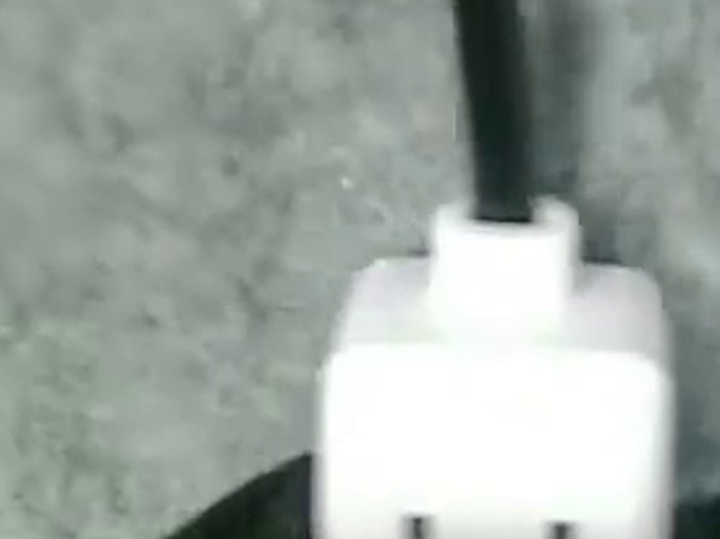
Question: Work out which of the spot at pixel 119,14 and the spot at pixel 297,433 is closer to the camera.
Answer: spot at pixel 119,14

Question: Tell me the distance from the camera to the spot at pixel 174,430. Measure in centimetres. Roughly is fine.
Answer: 12

Question: The spot at pixel 119,448 — depth? Measure in centimetres. Roughly is fine.
Answer: 13

Question: Estimate the camera's range to the spot at pixel 496,422. Measure in centimetres. Roughly is fine.
Answer: 9

Question: is the spot at pixel 85,179 closer than 20 cm to the camera
Answer: yes

Question: What's the depth of the spot at pixel 48,200 in this frame? Measure in centimetres. Roughly is fine.
Answer: 11

